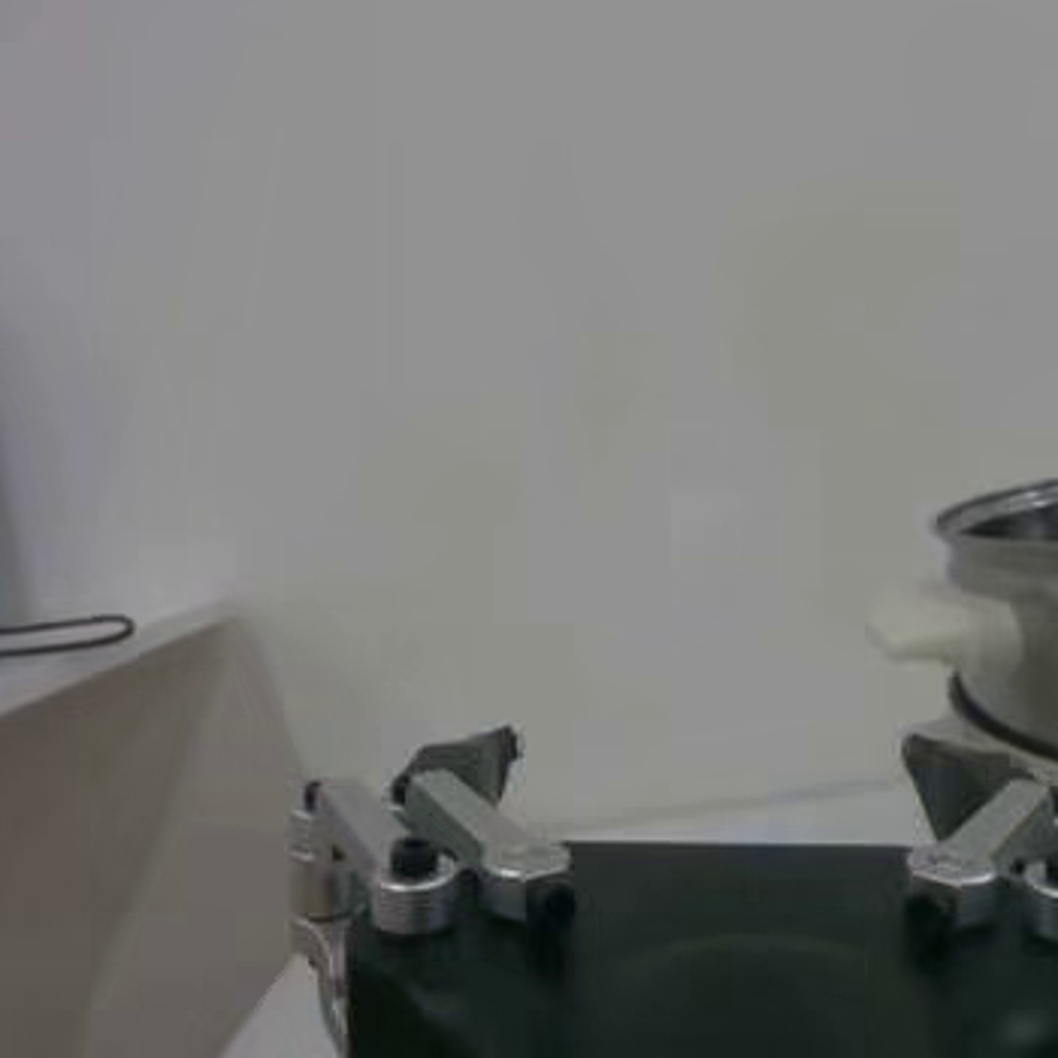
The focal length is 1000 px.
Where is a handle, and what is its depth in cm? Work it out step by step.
Location: (950, 627)
Opposite edges: (873, 612), (1021, 639)
Size in pixels = √((1021 - 873)² + (639 - 612)²) = 150 px
Physical size ≈ 5.8 cm
Depth = focal length · physical size / size in pixels = 1000 · 5.8 / 150 = 38.7 cm
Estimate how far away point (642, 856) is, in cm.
17.0
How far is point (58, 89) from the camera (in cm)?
69.0
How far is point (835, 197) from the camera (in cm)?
67.0
